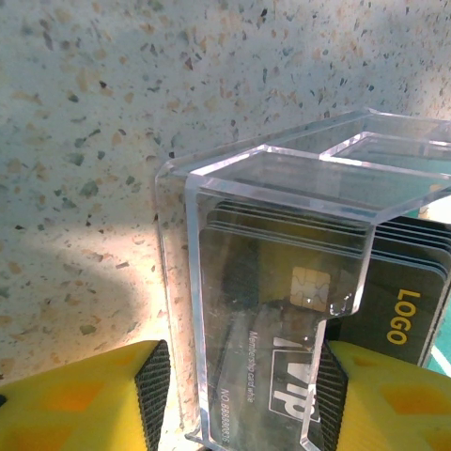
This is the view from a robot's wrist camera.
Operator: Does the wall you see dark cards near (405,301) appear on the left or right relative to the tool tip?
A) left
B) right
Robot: B
